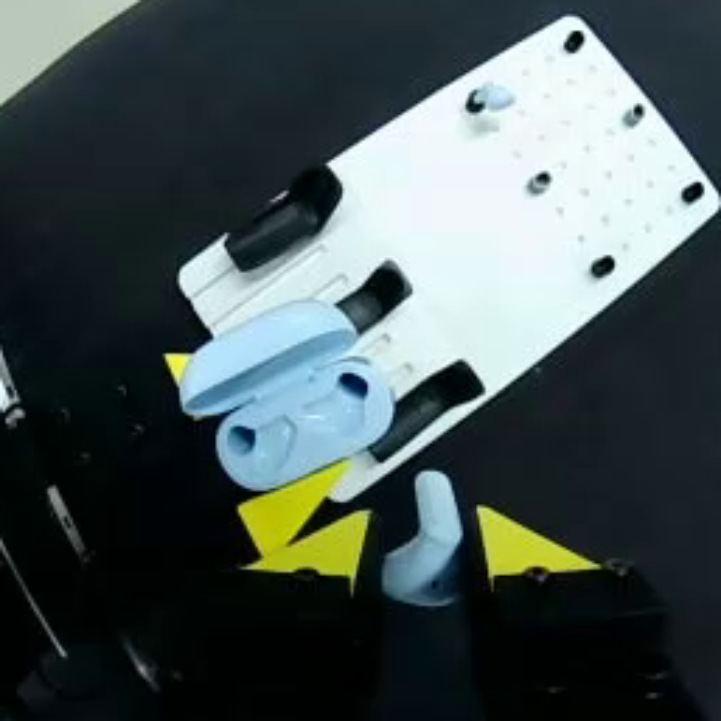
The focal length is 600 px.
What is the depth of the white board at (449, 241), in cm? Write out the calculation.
Real span ≈ 15.8 cm
Edge pixels: (373, 133), (535, 362)
Apparent span = √((535 − 373)² + (362 − 133)²) = 281 px
Distance = focal length × real span ÷ apparent span = 600 × 15.8 ÷ 281 = 33.7 cm
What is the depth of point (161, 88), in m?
0.325
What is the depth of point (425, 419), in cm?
29.6
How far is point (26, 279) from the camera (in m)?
0.304
